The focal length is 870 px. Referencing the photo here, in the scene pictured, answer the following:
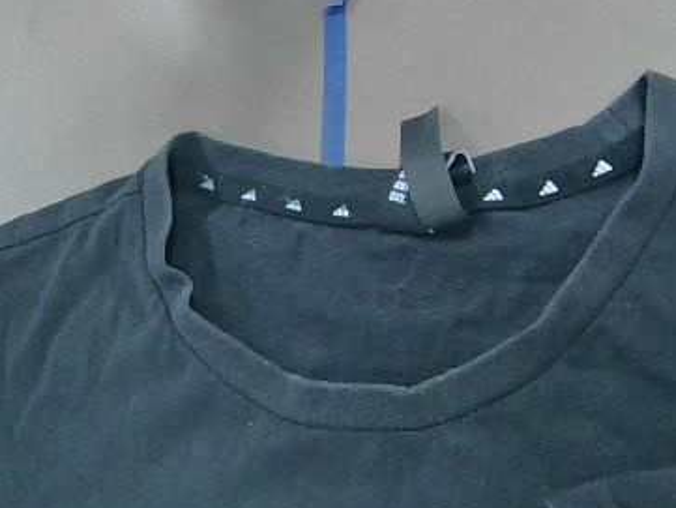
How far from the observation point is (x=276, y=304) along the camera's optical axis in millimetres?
325

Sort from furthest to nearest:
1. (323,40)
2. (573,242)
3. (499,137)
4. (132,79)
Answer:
(132,79) > (323,40) > (499,137) > (573,242)

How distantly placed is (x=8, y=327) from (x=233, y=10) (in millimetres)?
166

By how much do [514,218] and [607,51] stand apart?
73 millimetres

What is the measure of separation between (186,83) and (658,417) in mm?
236

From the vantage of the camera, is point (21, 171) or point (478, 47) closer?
point (478, 47)

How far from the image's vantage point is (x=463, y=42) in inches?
13.29

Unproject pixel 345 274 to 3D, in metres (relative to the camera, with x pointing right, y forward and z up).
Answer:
(0.003, 0.319, -0.008)

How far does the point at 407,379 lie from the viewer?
0.30 meters

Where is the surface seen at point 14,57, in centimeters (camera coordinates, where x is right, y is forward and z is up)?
(-15.5, 42.3, 9.4)

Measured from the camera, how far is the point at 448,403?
285mm

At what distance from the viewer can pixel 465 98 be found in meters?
0.33

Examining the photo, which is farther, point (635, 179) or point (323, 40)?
point (323, 40)

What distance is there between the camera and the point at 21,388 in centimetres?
35.2

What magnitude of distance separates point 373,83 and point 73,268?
14.5 centimetres

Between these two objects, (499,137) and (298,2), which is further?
(298,2)

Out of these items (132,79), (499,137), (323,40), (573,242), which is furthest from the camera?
(132,79)

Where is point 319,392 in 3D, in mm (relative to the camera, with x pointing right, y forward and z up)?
(-7, 301, -48)

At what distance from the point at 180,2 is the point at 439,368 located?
0.21 meters

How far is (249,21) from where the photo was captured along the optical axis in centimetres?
37.7

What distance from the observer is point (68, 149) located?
39.2cm

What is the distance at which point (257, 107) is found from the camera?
0.36 meters

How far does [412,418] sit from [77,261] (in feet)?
0.53
